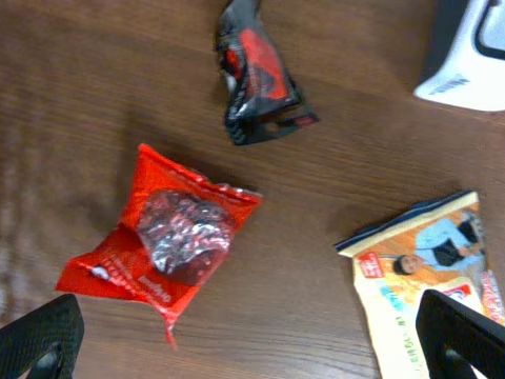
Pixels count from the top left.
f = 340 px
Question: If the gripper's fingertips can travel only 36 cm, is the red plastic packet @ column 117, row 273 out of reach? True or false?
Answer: False.

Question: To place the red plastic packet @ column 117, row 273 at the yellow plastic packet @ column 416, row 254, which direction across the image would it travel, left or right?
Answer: Right.

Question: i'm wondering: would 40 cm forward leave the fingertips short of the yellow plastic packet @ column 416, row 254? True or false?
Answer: False.

